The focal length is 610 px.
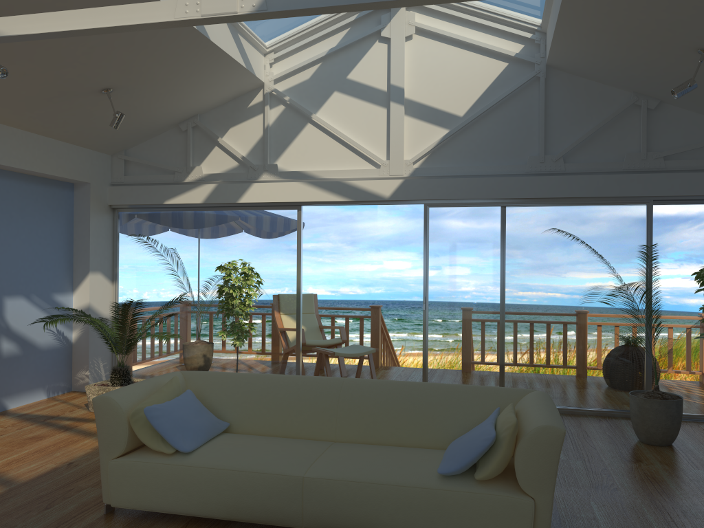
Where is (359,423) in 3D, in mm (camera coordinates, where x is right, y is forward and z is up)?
(46, 3558, -929)

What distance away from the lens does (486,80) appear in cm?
587

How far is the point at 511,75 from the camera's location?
5.82 m

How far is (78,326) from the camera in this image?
6.44 meters

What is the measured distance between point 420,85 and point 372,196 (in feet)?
3.93

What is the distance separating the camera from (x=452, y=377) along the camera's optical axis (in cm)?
591

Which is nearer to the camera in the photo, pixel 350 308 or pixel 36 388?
pixel 36 388

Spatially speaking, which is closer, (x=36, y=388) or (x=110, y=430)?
(x=110, y=430)

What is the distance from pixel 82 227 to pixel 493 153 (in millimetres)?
4293

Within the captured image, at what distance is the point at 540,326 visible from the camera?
5.72 meters

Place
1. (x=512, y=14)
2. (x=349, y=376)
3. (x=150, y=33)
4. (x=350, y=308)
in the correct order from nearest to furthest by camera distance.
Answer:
(x=150, y=33) → (x=512, y=14) → (x=349, y=376) → (x=350, y=308)

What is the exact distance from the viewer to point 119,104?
18.6 ft

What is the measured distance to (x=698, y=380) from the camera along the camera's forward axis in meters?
5.46

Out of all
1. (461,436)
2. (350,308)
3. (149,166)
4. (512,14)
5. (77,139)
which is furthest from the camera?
(350,308)

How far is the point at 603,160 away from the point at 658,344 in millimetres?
1752

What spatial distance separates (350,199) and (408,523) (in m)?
3.74

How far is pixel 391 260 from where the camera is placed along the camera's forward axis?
1266cm

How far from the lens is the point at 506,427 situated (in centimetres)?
281

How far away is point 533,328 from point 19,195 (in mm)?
4986

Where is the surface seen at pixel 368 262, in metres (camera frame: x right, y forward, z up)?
(0.35, 12.69, 0.02)

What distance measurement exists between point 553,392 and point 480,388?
2.45 metres

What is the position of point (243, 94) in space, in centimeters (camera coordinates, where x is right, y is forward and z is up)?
(-114, 644, 179)

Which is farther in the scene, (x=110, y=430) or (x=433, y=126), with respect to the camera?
(x=433, y=126)
